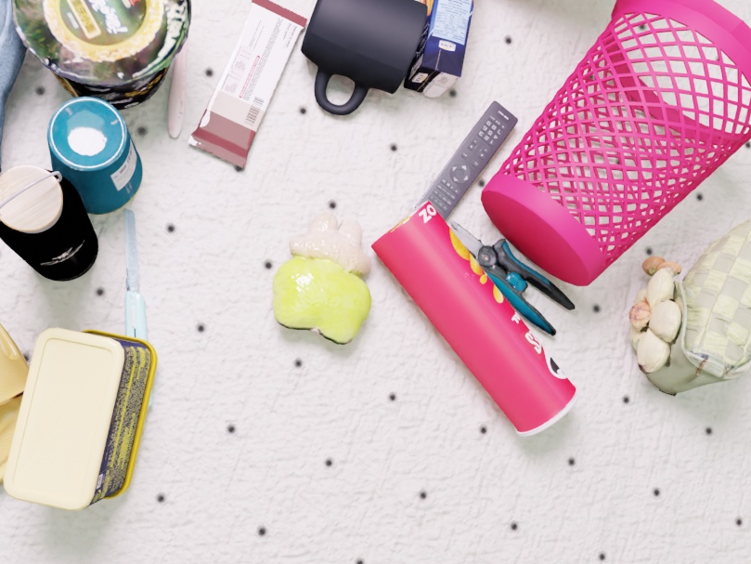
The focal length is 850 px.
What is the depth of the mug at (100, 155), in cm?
69.6
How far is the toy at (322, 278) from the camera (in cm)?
76.3
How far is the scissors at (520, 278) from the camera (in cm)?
80.9
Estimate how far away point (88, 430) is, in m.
0.63
